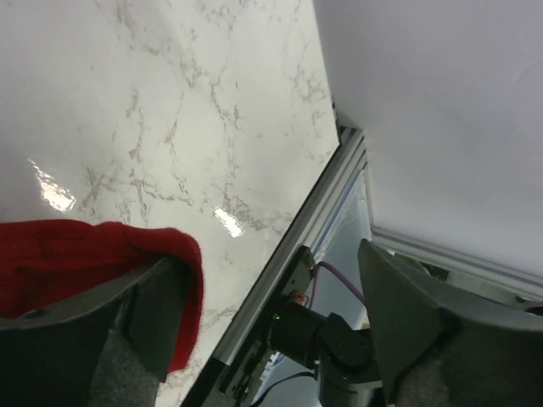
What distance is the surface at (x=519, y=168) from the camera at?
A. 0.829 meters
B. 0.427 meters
B
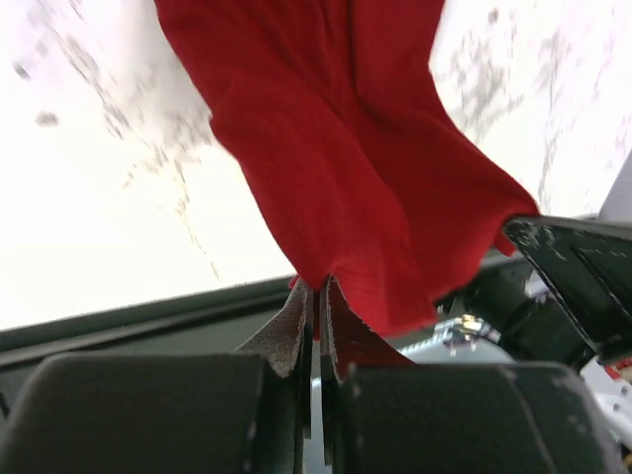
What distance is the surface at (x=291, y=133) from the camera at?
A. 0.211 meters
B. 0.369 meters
A
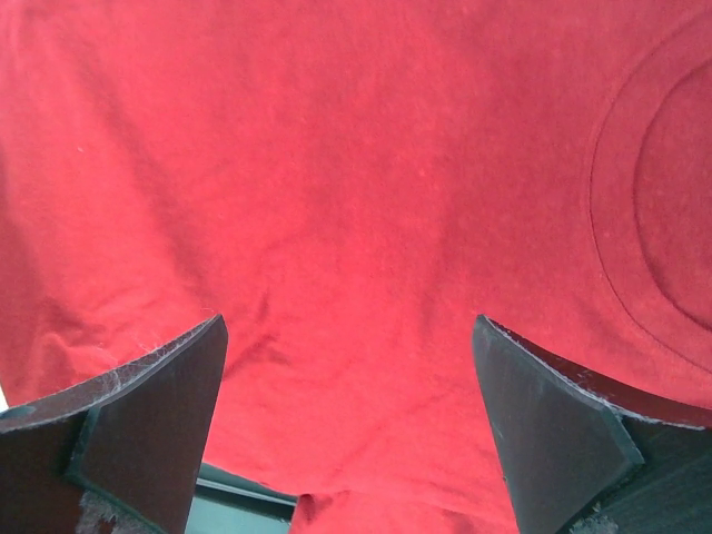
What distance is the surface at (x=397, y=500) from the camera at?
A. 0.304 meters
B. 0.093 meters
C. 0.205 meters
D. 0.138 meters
A
